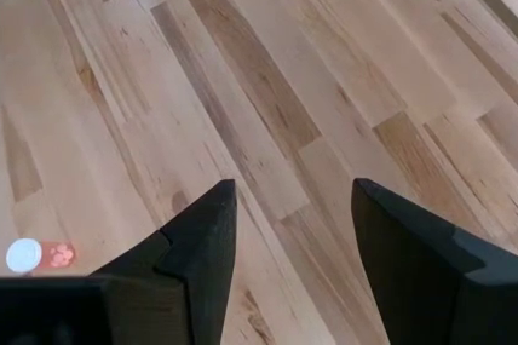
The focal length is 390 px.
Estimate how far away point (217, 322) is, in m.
0.081
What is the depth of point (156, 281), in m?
0.055
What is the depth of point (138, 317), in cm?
4.2
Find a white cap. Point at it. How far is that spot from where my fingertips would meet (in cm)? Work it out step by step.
Where the fingertips would meet: pixel (300, 193), depth: about 10.9 cm
White cap: pixel (26, 249), depth: about 31.5 cm
Ahead = object depth - fingertip depth = 31.5 - 10.9 = 20.6 cm
Right of the fingertips: about -20.3 cm
Down from the fingertips: about 8.2 cm
Straight-line distance = sqrt(ahead^2 + right^2 + down^2) = sqrt(20.6^2 + (-20.3)^2 + 8.2^2) = 30.1 cm
